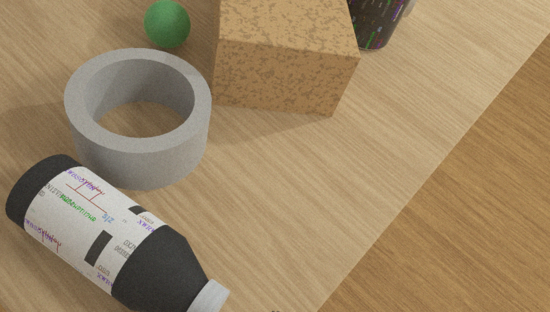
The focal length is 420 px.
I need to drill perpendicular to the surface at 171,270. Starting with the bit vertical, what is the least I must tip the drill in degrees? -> 25°
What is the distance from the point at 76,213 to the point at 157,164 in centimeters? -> 6.5cm
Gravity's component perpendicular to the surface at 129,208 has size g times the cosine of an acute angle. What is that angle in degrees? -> 33°
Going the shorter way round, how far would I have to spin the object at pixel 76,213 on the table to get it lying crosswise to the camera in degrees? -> 31°
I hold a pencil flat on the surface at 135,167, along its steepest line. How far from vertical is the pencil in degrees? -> 0°
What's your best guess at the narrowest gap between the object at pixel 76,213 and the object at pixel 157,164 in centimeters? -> 1.0cm
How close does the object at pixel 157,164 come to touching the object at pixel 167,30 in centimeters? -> 4.5cm
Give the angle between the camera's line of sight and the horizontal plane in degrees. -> 52°
